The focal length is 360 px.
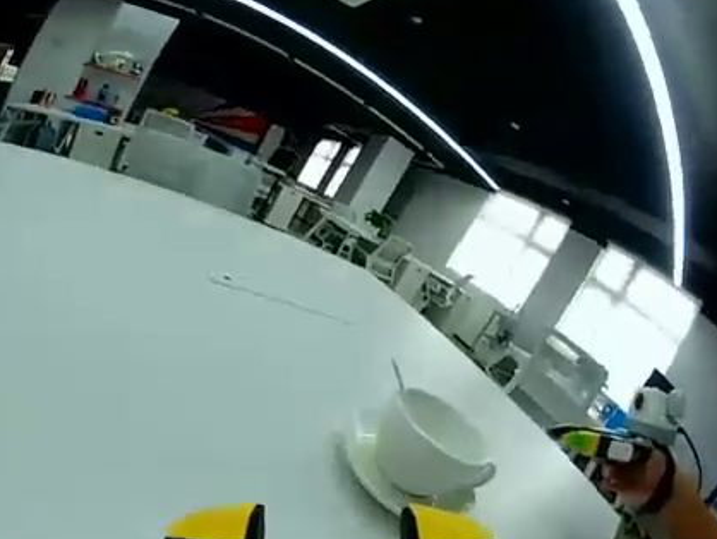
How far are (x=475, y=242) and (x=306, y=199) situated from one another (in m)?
2.862

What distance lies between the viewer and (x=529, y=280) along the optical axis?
503.4 cm

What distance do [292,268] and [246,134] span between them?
522.3 cm

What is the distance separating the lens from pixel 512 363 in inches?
99.29

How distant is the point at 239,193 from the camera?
3.759 ft

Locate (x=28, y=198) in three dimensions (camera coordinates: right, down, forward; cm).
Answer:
(-50.5, -15.0, 38.8)

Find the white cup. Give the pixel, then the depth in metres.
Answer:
[427, 442], 0.235 metres

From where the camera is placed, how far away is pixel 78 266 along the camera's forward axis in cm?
31.5

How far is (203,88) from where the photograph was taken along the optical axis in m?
4.603

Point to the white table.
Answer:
[2,345]

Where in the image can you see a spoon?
(398, 375)

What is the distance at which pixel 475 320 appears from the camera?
17.277 feet

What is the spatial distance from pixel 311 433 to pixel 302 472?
5.5 cm

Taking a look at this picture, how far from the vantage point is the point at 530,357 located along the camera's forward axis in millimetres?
1877

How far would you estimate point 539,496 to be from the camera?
16.14 inches

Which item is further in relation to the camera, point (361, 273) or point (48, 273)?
point (361, 273)

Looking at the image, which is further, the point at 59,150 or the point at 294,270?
the point at 59,150

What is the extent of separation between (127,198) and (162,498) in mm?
679

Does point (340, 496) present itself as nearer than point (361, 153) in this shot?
Yes

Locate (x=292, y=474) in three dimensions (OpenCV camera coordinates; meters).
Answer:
(-0.047, 0.148, 0.231)
